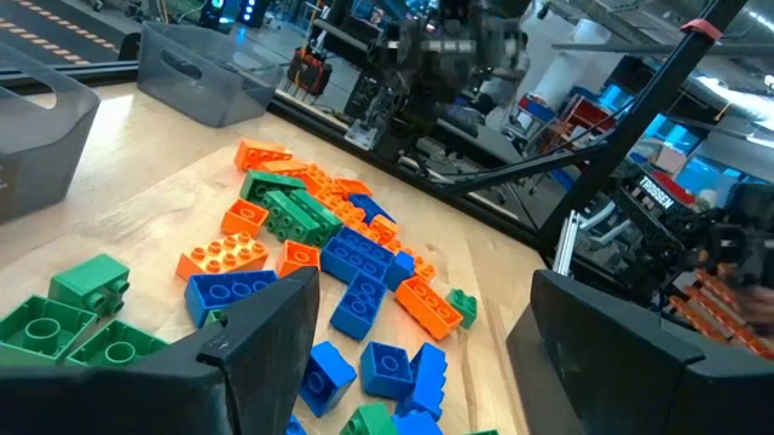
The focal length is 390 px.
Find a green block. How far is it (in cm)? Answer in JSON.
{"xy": [119, 344], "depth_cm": 20.6}
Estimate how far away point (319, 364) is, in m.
0.254
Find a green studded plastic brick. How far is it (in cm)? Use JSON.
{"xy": [41, 328], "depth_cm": 19.9}
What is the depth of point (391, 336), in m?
0.356
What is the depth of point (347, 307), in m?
0.325
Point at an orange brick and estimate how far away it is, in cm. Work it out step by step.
Location: (235, 253)
Edges: (179, 261), (264, 248)
Size in the image = √((264 - 179)² + (261 - 248)²) = 86 px
Actual size ≈ 6.7 cm
Depth = focal length × actual size / size in the image = 390 × 6.7 / 86 = 30.4 cm
